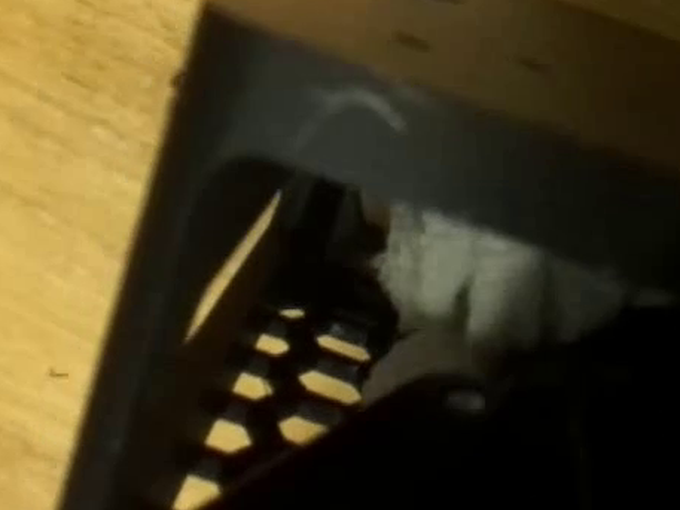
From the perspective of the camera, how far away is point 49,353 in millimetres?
254

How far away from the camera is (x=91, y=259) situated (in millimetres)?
245

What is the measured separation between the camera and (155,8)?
0.735ft

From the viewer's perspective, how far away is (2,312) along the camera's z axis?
0.828 ft

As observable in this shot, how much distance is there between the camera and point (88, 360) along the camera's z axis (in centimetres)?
25.3

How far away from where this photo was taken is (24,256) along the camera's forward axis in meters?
0.25

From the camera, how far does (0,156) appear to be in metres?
0.24

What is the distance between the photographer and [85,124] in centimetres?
23.5
